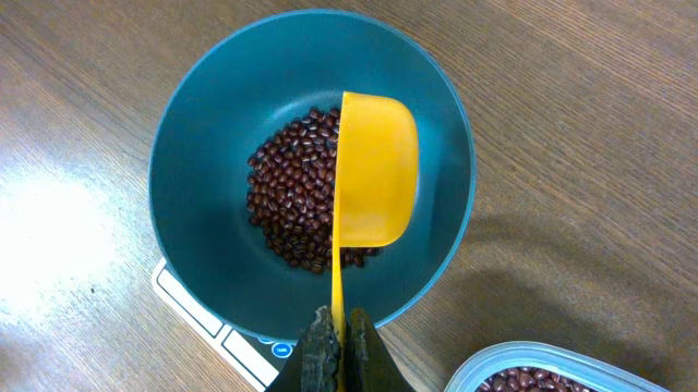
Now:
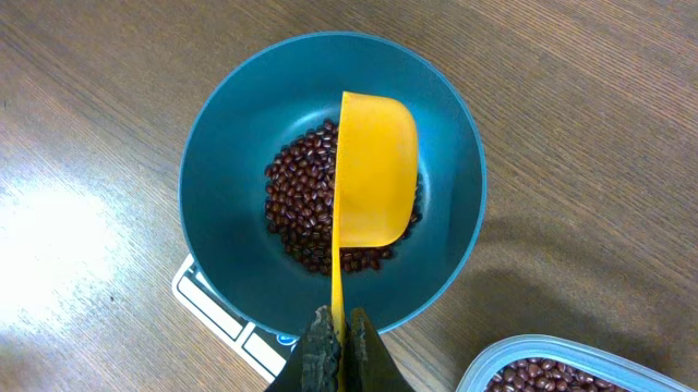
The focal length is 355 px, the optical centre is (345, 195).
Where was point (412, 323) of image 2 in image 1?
[400, 325]
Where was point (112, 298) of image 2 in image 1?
[93, 290]
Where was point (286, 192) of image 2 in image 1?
[268, 183]
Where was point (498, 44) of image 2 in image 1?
[499, 30]
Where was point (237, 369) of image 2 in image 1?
[217, 367]
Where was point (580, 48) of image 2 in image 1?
[587, 36]
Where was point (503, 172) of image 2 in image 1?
[500, 167]
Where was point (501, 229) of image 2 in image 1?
[496, 227]
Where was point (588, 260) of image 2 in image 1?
[589, 263]
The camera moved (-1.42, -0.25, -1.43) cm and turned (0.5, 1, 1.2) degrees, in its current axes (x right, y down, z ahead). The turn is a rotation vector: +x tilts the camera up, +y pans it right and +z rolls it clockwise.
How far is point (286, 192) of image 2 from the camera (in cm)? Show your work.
In image 1: (268, 183)
Lens distortion: small
With the camera's turn undone = (268, 183) rotated by (-0.5, -1, -1.2) degrees = (261, 188)
Disparity in x = 261 − 286 = -25 px
Pixels from centre = 261 − 345 = -84 px
Depth = (focal length × move right − pixels from centre × move ahead) ÷ disparity = (355 × (-1.42) − (-84) × (-1.43)) ÷ (-25) = (-504.1 − 120.12) ÷ (-25) = -624.22 ÷ (-25) = 25.0 cm
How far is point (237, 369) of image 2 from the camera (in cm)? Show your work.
In image 1: (217, 367)
Lens distortion: small
With the camera's turn undone = (217, 367) rotated by (-0.5, -1, -1.2) degrees = (213, 375)
Disparity in x = 213 − 237 = -24 px
Pixels from centre = 213 − 345 = -132 px
Depth = (focal length × move right − pixels from centre × move ahead) ÷ disparity = (355 × (-1.42) − (-132) × (-1.43)) ÷ (-24) = (-504.1 − 188.76) ÷ (-24) = -692.86 ÷ (-24) = 28.9 cm
